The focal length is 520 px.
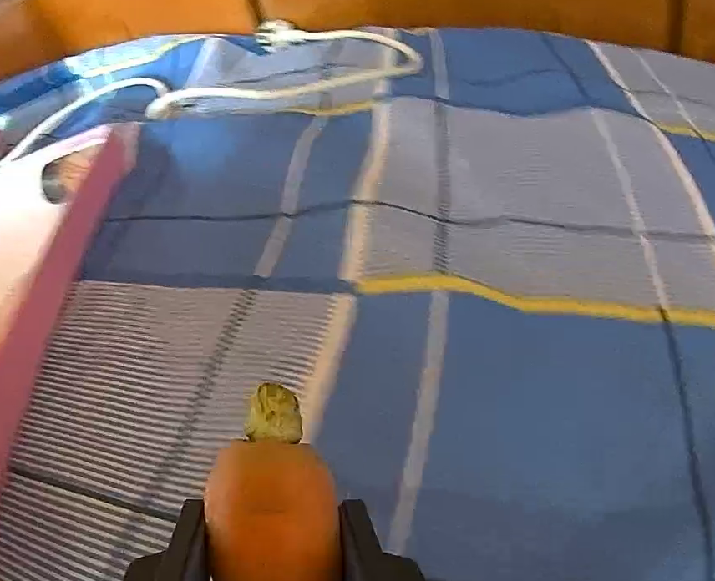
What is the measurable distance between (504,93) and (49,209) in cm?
30.4

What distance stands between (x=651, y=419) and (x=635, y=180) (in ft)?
0.446

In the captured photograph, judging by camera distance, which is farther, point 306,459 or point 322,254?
point 322,254

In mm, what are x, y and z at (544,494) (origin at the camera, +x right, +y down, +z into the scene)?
(56, 56, 135)

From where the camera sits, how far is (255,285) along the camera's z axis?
21.7 cm

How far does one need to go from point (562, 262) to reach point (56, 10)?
0.545m

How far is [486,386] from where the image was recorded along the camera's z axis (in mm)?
166

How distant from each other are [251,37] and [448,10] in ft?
0.602

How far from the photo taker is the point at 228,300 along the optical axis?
213 millimetres

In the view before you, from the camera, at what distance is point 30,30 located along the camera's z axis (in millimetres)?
444

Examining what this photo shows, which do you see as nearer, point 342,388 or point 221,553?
point 221,553

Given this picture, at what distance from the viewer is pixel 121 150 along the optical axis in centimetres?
31.3

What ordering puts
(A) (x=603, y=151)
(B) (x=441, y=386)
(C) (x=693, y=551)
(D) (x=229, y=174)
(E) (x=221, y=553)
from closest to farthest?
(E) (x=221, y=553), (C) (x=693, y=551), (B) (x=441, y=386), (A) (x=603, y=151), (D) (x=229, y=174)

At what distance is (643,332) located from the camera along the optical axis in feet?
0.568

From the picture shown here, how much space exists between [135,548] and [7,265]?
0.216 metres

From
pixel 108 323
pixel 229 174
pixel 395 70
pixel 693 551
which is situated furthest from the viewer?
pixel 395 70

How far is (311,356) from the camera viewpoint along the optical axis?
185 mm

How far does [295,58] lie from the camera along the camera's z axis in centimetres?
37.8

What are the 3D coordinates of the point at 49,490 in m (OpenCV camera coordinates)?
(-0.110, 0.070, 0.150)

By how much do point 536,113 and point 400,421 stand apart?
0.218m

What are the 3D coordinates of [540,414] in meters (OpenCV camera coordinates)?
(0.060, 0.037, 0.155)

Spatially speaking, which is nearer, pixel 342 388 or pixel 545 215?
pixel 342 388

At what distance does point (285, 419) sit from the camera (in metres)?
0.119
